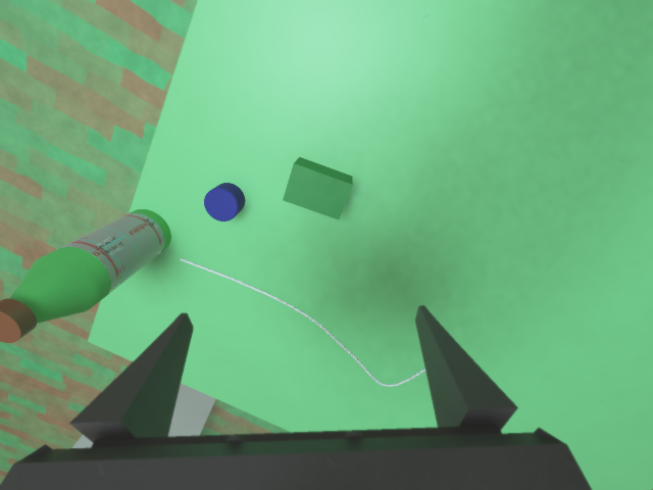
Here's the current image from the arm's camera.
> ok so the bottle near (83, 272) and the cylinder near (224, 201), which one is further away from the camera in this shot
the cylinder
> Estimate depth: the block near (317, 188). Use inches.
12.6in
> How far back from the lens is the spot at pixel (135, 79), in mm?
963mm
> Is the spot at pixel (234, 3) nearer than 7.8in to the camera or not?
no
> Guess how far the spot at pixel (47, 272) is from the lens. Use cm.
25.7cm
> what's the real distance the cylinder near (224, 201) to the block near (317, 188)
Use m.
0.105m
